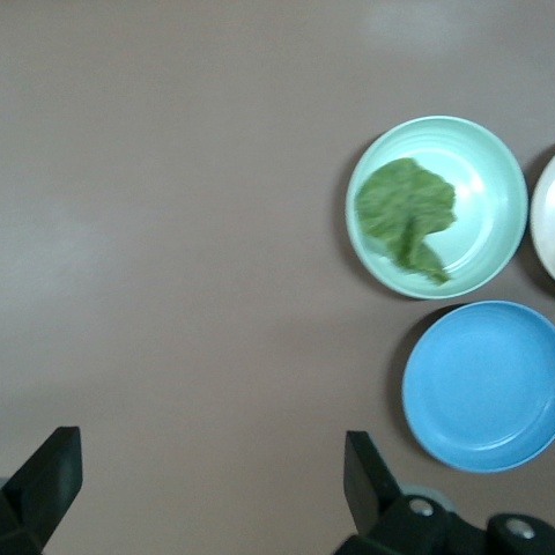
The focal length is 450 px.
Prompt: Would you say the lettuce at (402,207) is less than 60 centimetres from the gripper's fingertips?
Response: Yes.

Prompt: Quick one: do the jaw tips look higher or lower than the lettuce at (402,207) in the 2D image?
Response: Lower.

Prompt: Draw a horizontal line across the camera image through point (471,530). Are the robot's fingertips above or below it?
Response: Above.

